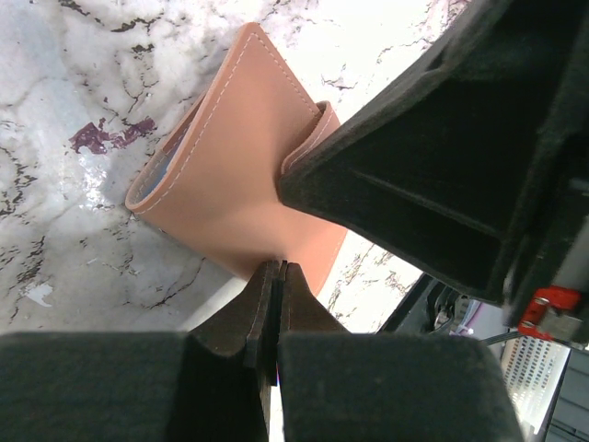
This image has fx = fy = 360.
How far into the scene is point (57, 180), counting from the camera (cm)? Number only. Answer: 9.9
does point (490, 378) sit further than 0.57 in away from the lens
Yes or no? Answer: yes
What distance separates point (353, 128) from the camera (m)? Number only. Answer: 0.100
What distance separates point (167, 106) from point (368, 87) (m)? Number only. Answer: 0.122
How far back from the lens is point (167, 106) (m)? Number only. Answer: 0.117
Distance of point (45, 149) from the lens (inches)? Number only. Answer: 3.7
